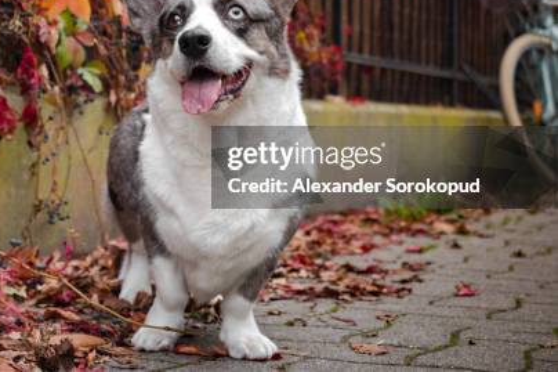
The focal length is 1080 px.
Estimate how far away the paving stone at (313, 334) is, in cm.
332.8
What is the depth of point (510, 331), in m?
3.327
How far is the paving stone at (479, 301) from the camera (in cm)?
389.8
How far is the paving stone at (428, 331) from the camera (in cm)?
335.5
